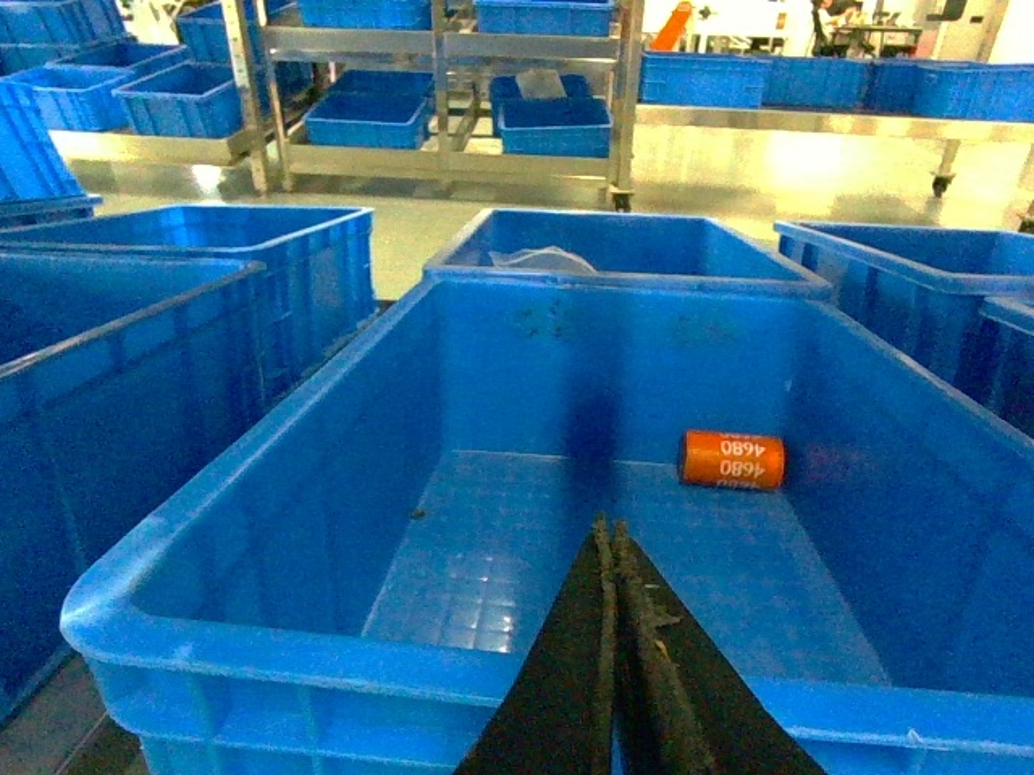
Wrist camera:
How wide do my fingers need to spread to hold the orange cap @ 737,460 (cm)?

4 cm

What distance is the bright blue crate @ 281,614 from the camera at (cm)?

26 cm

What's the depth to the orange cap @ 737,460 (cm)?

52 cm

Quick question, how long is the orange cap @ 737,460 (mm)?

81 mm

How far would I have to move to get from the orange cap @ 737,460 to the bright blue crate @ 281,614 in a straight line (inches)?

15 in

